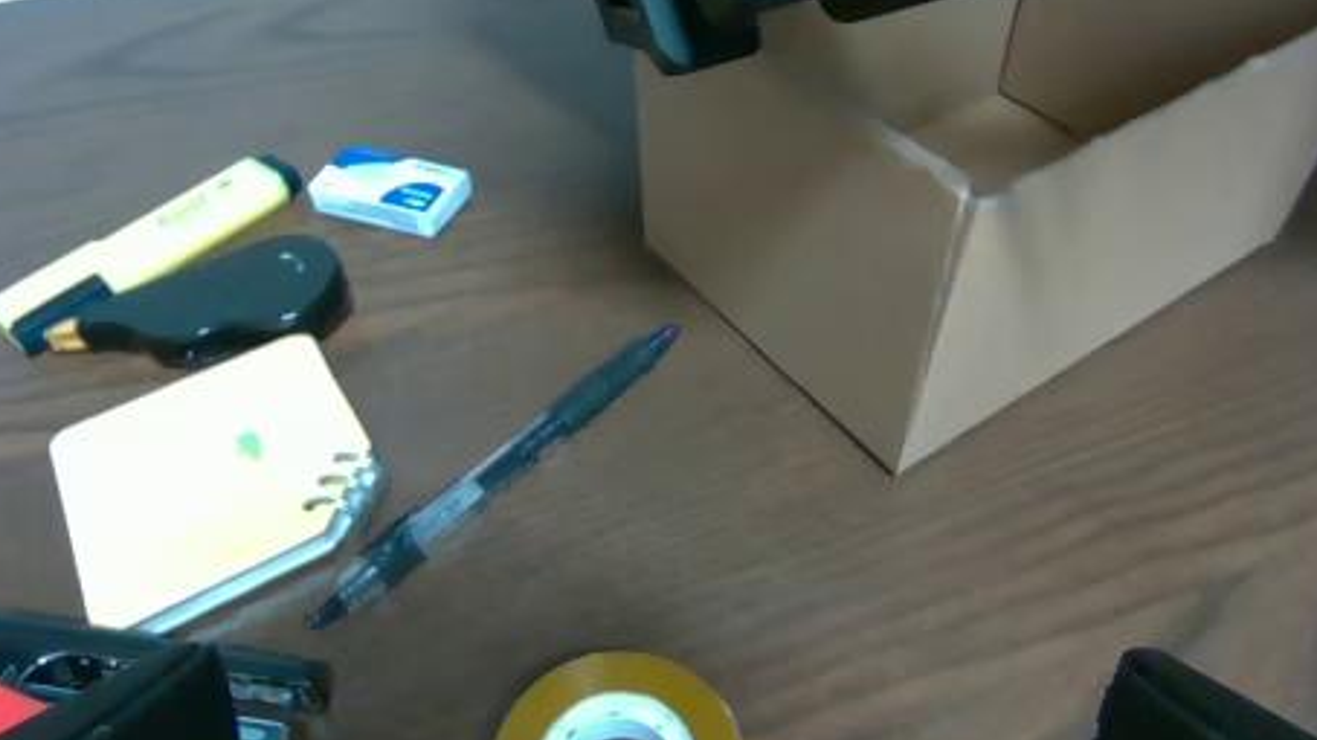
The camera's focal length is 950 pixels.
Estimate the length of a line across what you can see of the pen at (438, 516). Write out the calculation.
Actual span ≈ 14.2 cm
Opposite edges: (309, 626), (661, 328)
Span in the image = √((661 - 309)² + (626 - 328)²) = 461 px
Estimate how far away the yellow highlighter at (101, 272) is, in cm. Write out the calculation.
Actual span ≈ 11.3 cm
Opposite edges: (4, 331), (282, 163)
Span in the image = √((282 - 4)² + (331 - 163)²) = 325 px
Depth = focal length · actual span / span in the image = 950 · 11.3 / 325 = 33.0 cm
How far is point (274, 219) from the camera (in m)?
0.367
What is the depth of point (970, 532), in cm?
26.3
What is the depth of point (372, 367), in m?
0.312
